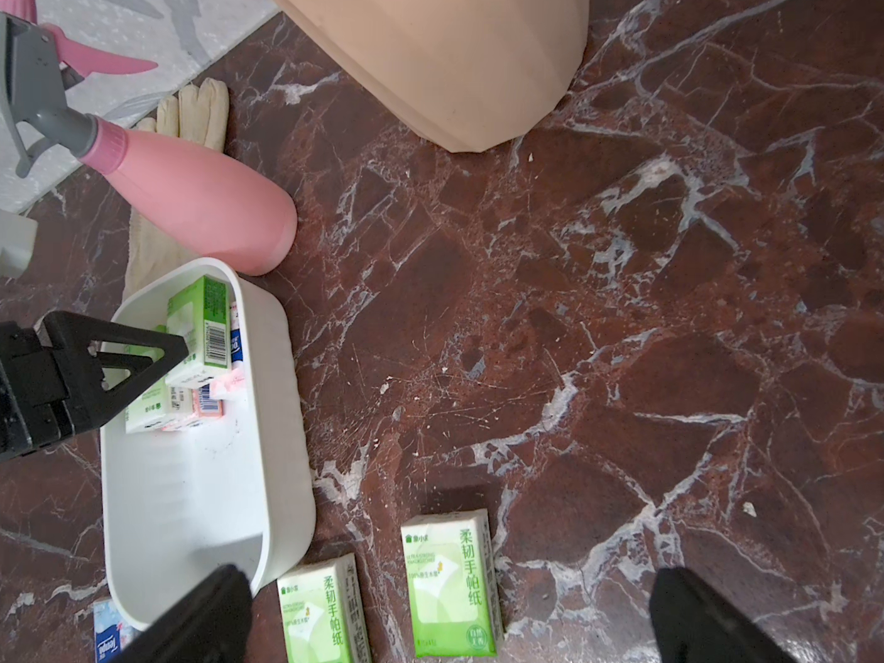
Give your best guess for how wide the green packet near (448, 548) is. No need to be exact.
The true width of the green packet near (448, 548) is 55 mm.
Depth reading at the green packet near (448, 548)? No need to be exact.
The estimated depth of the green packet near (448, 548) from the camera is 266 mm.
Looking at this photo, what's the depth of the pink spray bottle? No need to be exact.
In camera coordinates, the pink spray bottle has a depth of 334 mm.
What's the camera depth reading for the barcode near (214, 331)? No need to be exact.
The barcode near (214, 331) has a depth from the camera of 340 mm.
